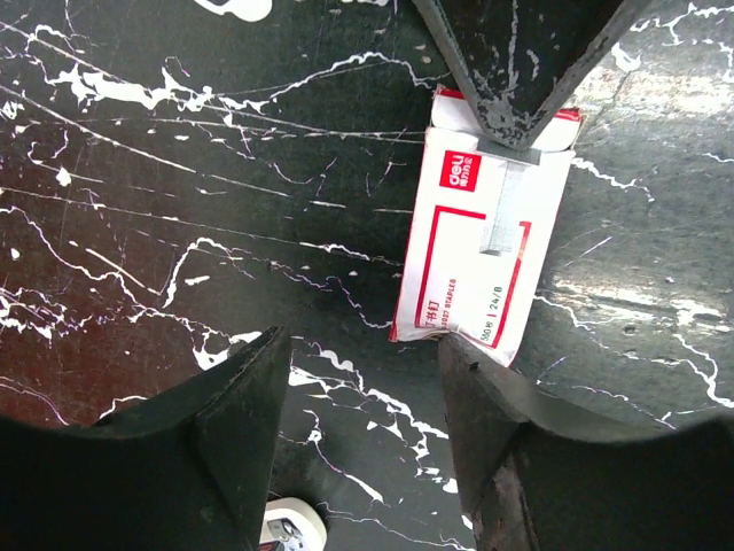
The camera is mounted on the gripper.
[request] distance from camera to the spot at [418, 225], in m? Just the number.
[reply] 0.129
[request] need distance the spot at [95, 61] to the red-and-white cardboard staple box near [482, 253]
In m, please. Just the number.
[reply] 0.144
[request] Does the red-and-white cardboard staple box near [482, 253] sit beyond the 0.06 m mark from the camera?
[reply] yep
[request] What depth does the camera see the spot at [95, 61] at, in m? Just the number.
[reply] 0.151
